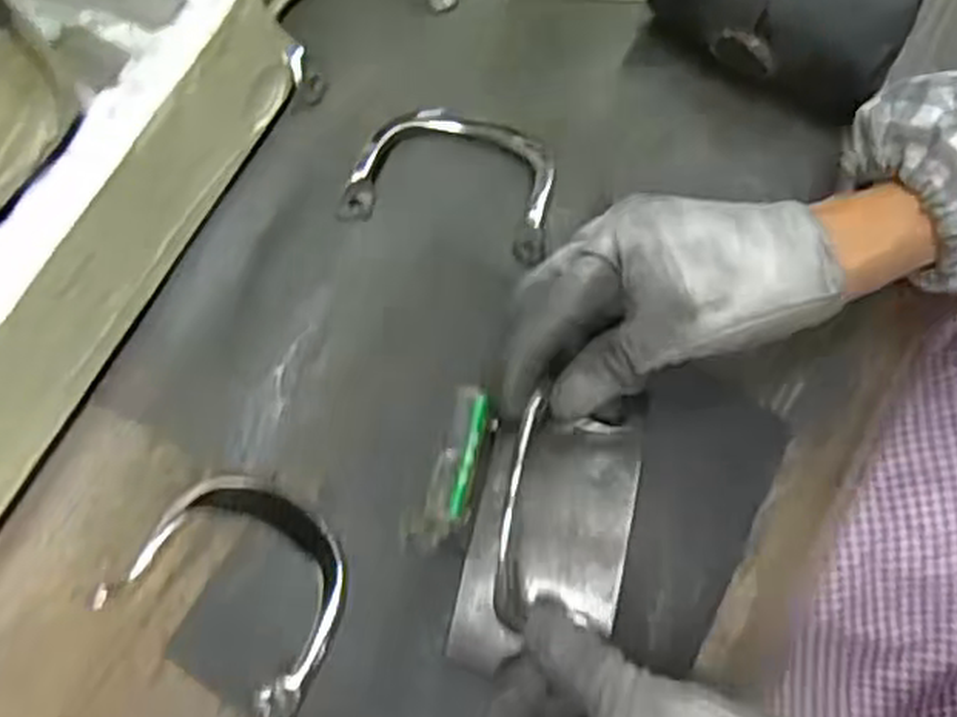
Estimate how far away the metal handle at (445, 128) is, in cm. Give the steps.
Edge pixels: (358, 157), (549, 208)
Real size ≈ 9.4 cm
Apparent size = √((549 - 358)² + (208 - 157)²) = 198 px
Focal length ≈ 920 px
Depth = focal length · real size / apparent size = 920 · 9.4 / 198 = 43.7 cm
